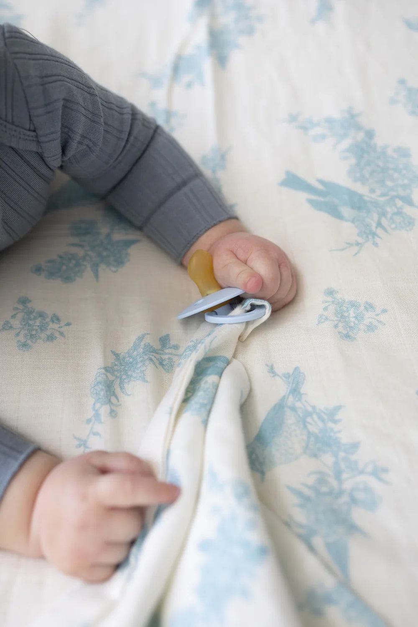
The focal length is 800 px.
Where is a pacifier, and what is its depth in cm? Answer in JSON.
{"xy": [215, 294], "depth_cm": 48.1}
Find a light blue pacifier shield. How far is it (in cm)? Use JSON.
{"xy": [210, 302], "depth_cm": 47.4}
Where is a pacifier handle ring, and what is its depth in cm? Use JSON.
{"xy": [237, 317], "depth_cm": 46.6}
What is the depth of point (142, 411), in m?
0.444
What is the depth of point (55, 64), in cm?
46.3
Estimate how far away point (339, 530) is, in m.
0.385
